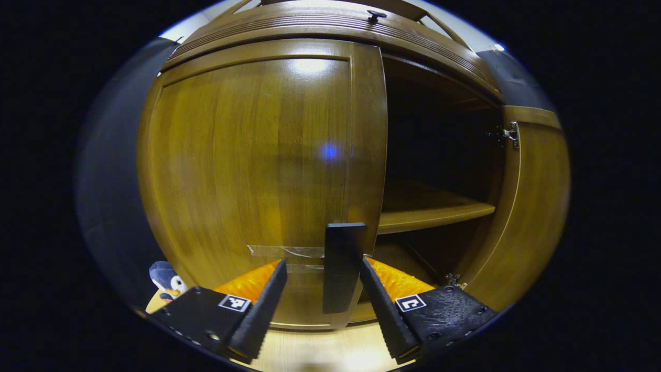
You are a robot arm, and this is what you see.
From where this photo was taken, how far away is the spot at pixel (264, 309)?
Approx. 6.4 centimeters.

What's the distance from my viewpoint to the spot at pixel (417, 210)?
Approx. 19.1 centimeters.

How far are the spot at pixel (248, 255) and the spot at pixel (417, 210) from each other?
Approx. 20.6 centimeters.

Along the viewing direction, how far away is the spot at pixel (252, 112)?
Approx. 11.1 centimeters.

